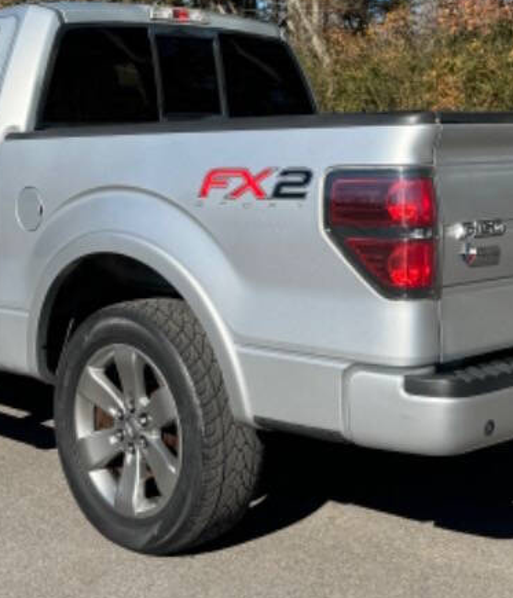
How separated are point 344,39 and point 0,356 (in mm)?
17848

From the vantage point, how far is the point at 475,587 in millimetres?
3992

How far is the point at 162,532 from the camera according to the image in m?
4.07

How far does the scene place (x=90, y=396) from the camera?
431 cm

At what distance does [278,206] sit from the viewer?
356 centimetres

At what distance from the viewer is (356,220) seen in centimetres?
339

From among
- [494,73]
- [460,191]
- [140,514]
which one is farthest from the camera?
[494,73]

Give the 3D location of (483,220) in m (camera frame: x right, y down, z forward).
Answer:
(0.67, -0.24, 3.53)

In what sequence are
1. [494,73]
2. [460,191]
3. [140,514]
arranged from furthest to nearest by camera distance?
[494,73]
[140,514]
[460,191]

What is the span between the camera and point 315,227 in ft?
11.4

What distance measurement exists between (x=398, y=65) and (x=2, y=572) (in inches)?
553

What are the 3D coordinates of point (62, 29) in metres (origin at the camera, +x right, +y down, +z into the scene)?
(-0.80, -1.11, 4.74)

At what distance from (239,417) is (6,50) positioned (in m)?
1.95

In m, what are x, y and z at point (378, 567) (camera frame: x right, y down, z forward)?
(0.41, 0.90, 4.16)

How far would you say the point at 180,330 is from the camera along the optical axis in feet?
12.9

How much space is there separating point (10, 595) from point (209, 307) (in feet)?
3.70

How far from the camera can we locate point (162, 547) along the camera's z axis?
4110mm

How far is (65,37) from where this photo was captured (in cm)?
476

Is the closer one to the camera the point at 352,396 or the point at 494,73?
the point at 352,396

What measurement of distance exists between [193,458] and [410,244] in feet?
3.59

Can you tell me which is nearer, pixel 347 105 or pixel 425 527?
pixel 425 527

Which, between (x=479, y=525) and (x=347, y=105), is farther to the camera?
(x=347, y=105)

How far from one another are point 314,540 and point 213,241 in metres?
1.25
